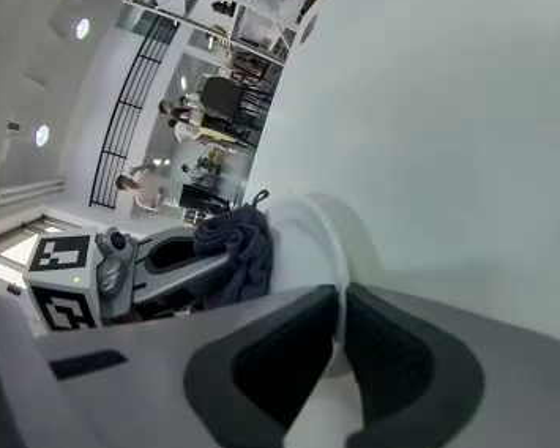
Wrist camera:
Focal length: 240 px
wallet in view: NO
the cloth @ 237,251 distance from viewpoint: 22 centimeters
